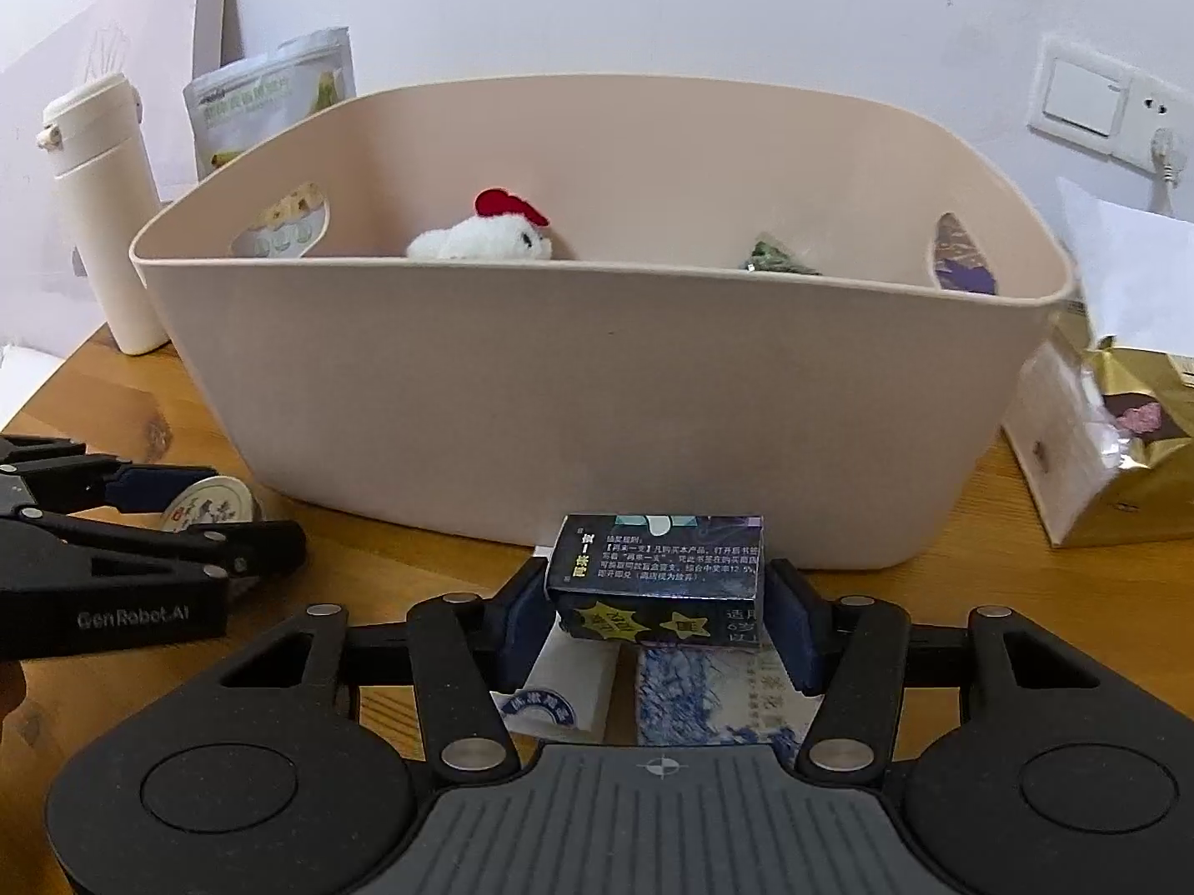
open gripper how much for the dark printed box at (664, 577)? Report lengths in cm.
About 3 cm
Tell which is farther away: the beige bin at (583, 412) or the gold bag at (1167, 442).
The gold bag
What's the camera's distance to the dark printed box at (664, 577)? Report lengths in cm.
About 12 cm
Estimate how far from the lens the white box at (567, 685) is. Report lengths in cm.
About 16 cm
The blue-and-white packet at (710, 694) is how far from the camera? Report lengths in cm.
About 15 cm
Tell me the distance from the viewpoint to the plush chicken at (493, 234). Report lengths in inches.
About 11 in
